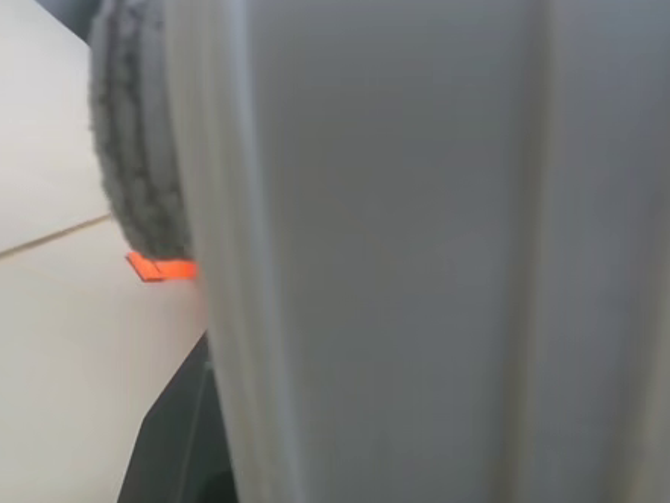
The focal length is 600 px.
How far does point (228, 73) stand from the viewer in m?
0.05

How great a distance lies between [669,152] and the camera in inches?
2.18

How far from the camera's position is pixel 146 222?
0.205 ft

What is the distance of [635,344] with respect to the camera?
60 mm

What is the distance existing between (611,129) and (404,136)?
1.9 centimetres

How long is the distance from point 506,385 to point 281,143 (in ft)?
0.11

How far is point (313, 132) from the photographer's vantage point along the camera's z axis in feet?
0.18

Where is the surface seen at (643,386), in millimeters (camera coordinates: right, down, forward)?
(31, 14, 61)

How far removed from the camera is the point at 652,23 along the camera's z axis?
0.05m

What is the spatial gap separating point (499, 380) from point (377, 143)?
0.03 metres

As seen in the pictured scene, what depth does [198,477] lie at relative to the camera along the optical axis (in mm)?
61

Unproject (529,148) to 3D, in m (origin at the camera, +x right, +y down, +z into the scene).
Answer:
(0.018, -0.009, 0.055)

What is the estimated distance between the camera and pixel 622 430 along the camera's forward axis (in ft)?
0.20

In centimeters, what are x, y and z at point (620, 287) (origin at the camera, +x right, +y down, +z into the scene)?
(2.7, 0.4, 5.9)

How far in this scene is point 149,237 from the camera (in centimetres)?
6.3
